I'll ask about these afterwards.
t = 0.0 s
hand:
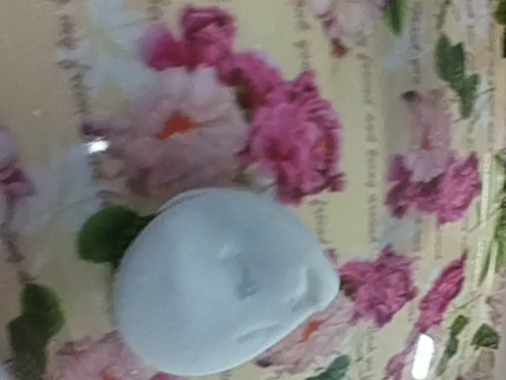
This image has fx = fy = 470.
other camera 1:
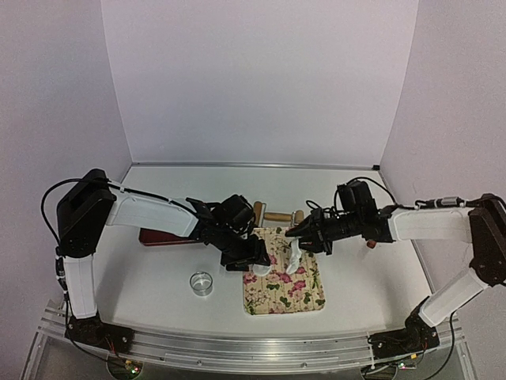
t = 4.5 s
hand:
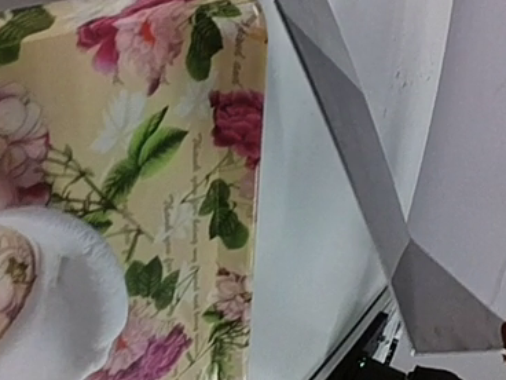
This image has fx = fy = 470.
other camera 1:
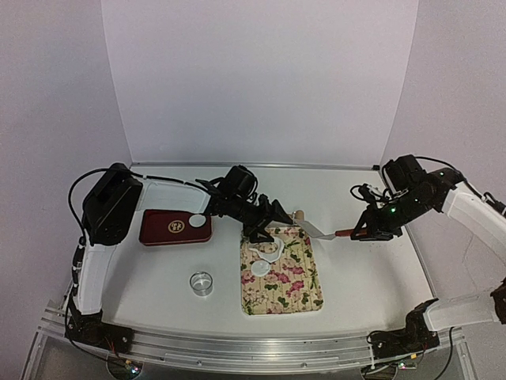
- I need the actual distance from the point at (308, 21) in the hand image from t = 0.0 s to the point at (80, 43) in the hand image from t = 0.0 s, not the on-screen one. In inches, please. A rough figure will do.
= 2
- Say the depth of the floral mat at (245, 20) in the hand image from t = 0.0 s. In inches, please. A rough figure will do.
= 4
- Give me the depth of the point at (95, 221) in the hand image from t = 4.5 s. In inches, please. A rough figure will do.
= 6
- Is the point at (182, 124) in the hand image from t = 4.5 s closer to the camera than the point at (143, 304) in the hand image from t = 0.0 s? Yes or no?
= no
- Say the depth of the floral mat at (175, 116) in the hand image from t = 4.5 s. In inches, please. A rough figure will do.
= 6
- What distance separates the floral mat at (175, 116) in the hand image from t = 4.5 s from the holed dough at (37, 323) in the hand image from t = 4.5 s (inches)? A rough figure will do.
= 3
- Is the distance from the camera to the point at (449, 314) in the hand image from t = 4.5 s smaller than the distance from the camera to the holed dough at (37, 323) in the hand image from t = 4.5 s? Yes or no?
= no
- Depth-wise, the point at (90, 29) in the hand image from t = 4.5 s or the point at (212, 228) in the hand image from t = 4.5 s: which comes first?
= point at (90, 29) in the hand image from t = 4.5 s
